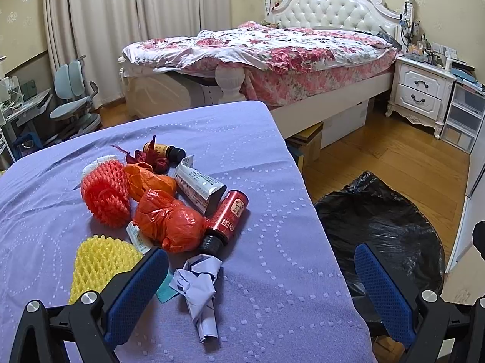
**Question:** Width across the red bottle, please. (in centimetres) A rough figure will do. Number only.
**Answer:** 2

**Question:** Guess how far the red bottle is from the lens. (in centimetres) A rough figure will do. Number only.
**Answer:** 20

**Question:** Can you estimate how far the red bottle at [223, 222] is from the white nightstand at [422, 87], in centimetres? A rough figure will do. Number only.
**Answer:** 196

